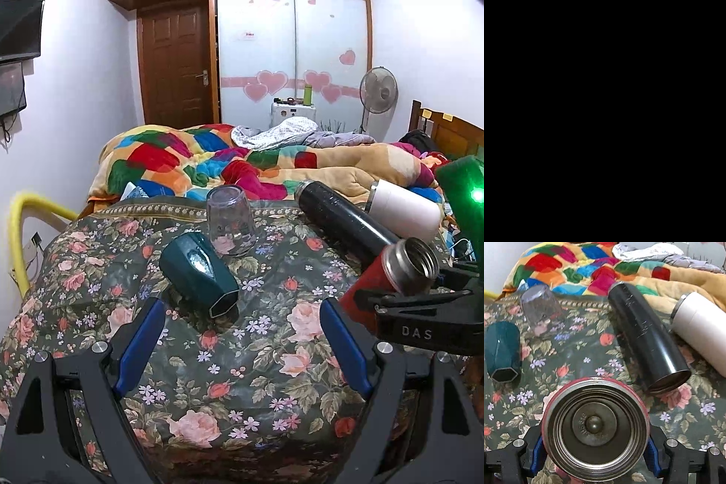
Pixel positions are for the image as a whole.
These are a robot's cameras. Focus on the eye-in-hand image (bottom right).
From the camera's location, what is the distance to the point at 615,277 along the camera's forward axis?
0.535 meters

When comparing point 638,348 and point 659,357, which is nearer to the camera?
point 659,357

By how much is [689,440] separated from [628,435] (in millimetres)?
136

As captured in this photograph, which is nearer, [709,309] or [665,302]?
[709,309]

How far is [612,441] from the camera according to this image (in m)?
0.082

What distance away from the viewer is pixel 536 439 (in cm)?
7.3

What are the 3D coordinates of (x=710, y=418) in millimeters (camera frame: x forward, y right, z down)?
(172, 152, 75)

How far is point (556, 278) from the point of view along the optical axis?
0.536 meters

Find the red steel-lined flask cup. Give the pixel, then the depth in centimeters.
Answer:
(597,429), 8.2 centimeters

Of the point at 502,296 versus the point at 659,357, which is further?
the point at 502,296

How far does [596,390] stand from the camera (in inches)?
3.12

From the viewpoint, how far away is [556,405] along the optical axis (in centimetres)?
7.4

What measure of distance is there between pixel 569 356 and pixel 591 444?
175mm

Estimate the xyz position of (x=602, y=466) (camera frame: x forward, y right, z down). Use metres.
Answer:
(0.075, 0.000, 0.059)

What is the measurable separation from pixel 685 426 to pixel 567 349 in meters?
0.209

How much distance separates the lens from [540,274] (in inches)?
20.38

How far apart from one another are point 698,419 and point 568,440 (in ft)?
0.590

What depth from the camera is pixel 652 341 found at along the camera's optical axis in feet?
0.572
